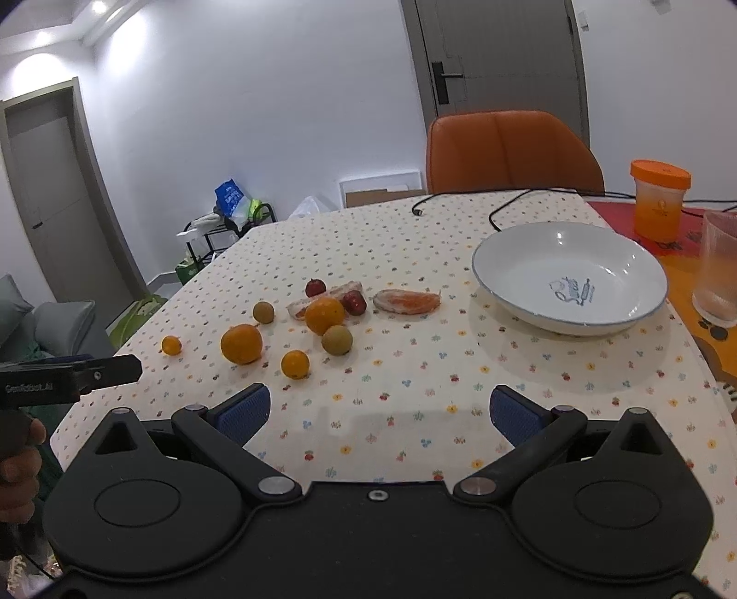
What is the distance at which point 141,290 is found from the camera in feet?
7.647

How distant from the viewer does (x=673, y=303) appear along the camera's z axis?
268mm

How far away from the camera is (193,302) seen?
470 mm

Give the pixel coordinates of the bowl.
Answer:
[506, 295]

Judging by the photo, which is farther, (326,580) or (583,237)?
(583,237)

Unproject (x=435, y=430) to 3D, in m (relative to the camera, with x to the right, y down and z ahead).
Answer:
(0.039, 0.086, 0.223)

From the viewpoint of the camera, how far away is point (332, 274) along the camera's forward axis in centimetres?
44.9

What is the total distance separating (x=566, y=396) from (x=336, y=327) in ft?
0.660

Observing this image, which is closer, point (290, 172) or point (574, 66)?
point (574, 66)

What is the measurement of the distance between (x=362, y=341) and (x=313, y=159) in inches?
68.06

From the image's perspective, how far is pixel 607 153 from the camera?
48.51 inches

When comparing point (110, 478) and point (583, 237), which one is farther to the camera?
point (583, 237)

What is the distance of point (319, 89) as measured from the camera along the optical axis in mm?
1555

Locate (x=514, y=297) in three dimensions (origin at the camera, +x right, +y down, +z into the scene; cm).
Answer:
(13.3, -0.7, 32.2)

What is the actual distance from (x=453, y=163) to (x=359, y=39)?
1274 millimetres

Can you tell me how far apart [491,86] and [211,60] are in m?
1.602

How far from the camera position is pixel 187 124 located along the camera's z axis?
5.705 feet

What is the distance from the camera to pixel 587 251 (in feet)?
1.141
